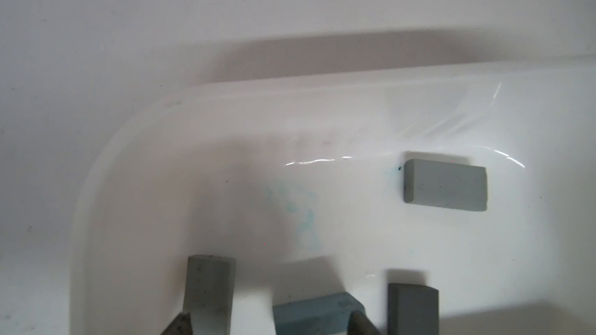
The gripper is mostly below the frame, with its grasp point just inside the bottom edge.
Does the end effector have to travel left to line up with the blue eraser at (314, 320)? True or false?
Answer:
false
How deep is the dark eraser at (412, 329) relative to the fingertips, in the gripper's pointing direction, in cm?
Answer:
1.8
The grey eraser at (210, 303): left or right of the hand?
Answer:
left
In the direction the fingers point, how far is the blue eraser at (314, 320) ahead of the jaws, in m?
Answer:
0.014
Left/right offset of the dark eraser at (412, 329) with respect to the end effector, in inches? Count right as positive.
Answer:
3.0
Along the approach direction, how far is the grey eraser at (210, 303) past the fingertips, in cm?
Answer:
1.9
